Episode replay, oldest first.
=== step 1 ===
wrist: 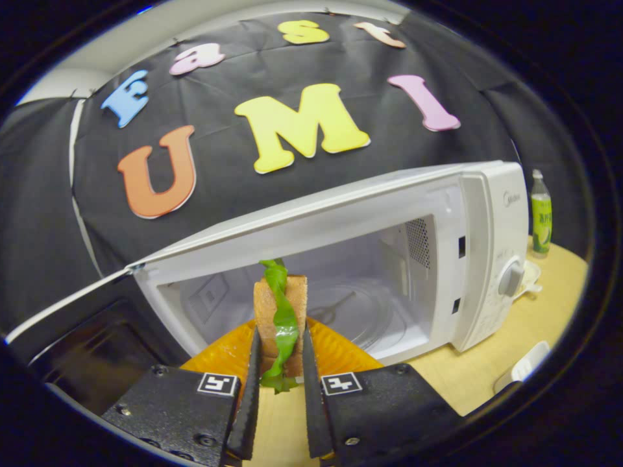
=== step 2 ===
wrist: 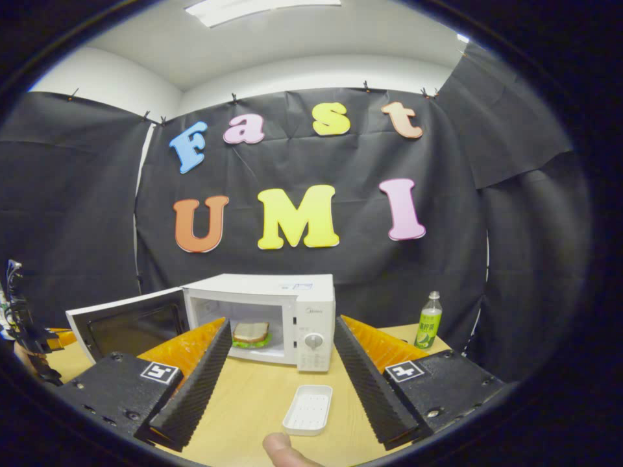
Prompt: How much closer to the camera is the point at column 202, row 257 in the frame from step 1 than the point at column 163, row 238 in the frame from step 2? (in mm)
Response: 732 millimeters.

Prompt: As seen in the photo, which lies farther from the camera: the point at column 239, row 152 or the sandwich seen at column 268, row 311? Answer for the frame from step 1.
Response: The point at column 239, row 152.

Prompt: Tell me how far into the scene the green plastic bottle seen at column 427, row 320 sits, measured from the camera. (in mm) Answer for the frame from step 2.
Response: 465 millimeters.

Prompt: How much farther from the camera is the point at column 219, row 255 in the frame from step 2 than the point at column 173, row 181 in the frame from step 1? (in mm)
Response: 402 millimeters.

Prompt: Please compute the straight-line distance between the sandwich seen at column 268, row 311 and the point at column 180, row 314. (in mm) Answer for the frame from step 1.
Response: 148 millimeters.

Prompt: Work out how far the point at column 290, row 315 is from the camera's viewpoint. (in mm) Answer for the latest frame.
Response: 466 millimeters.

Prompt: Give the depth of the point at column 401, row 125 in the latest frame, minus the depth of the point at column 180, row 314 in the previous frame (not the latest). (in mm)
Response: 719 millimeters.

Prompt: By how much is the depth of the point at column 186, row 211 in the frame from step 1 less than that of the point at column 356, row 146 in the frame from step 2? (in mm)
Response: 403 millimeters.

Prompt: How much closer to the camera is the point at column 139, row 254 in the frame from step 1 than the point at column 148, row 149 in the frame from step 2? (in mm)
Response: 353 millimeters.

